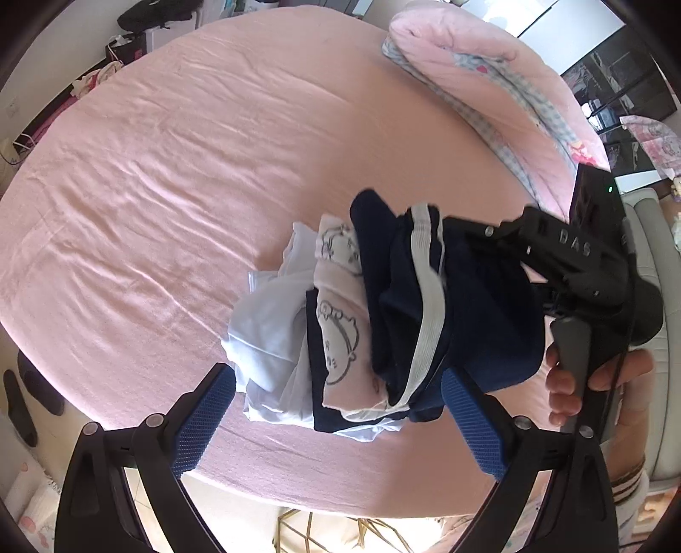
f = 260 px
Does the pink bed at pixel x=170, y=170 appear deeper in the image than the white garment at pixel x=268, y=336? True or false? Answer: true
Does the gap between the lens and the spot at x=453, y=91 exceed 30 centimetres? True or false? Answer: true
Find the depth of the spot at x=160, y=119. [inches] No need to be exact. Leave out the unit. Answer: 10
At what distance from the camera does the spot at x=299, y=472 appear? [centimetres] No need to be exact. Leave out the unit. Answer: 23
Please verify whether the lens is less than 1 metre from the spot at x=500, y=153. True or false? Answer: true
